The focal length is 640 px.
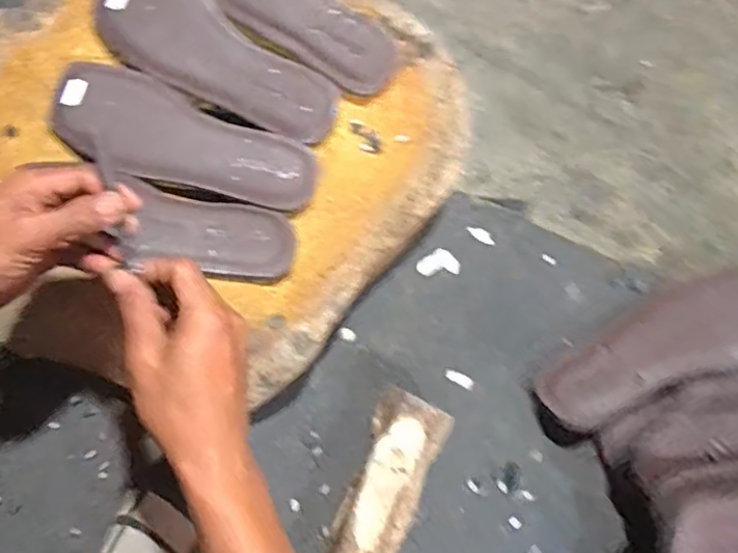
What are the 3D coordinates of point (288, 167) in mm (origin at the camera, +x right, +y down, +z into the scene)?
(-75, -100, 570)

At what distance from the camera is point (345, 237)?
1.916 feet

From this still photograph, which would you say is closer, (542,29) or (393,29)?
(393,29)

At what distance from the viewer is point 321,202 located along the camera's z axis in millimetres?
580

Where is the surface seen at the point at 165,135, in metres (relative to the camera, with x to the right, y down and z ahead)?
(-0.184, -0.128, 0.545)

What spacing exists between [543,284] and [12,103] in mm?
535

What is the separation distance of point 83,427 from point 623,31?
701 mm

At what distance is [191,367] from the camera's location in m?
0.365

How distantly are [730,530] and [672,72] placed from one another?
449 millimetres

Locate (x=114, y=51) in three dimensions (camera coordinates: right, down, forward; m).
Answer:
(-0.239, -0.213, 0.554)

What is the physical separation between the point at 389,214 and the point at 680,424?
304mm

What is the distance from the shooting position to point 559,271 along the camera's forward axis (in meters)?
0.684

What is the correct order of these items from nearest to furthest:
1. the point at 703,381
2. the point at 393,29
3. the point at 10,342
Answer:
the point at 10,342 < the point at 393,29 < the point at 703,381

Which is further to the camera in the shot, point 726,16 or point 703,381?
point 726,16

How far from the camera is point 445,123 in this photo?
0.587m

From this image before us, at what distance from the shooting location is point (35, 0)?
0.530 m

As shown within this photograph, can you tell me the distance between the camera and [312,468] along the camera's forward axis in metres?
0.609

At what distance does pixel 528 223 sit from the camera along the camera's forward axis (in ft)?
2.281

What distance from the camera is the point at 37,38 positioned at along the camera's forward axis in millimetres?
530

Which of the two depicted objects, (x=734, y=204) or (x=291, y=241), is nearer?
(x=291, y=241)

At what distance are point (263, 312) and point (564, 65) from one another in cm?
44.6

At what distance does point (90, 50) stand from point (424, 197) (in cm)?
34.0

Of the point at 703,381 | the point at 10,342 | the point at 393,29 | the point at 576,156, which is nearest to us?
the point at 10,342
